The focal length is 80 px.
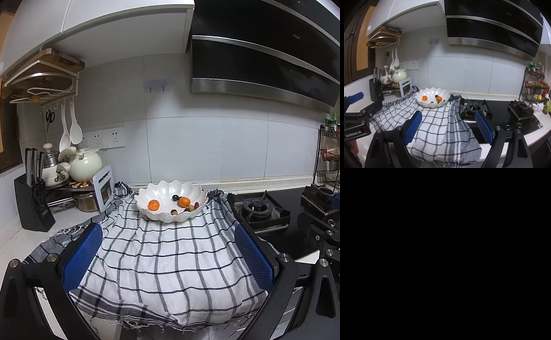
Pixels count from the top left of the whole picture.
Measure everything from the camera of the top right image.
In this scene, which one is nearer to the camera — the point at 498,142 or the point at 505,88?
the point at 498,142

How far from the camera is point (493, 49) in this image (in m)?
0.531

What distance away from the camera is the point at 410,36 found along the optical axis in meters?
0.612

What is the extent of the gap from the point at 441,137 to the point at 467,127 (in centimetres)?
14.0

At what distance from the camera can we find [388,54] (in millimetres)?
598

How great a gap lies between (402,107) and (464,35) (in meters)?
0.704

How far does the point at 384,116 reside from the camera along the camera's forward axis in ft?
1.302

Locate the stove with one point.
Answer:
(474, 108)

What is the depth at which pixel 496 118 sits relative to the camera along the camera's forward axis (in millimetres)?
431

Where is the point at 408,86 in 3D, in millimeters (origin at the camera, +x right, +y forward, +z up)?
(-413, 741, 21)

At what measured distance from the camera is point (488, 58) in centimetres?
60.2

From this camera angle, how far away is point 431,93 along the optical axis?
72.3 centimetres

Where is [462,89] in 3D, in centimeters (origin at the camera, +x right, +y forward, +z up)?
(12.3, 74.1, -0.4)

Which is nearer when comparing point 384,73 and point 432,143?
point 432,143

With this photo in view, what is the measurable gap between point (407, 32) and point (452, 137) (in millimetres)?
971

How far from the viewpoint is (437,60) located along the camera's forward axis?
678mm

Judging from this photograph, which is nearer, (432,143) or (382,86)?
(432,143)

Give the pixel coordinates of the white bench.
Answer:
[502,150]

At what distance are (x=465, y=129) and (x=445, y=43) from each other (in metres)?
0.657
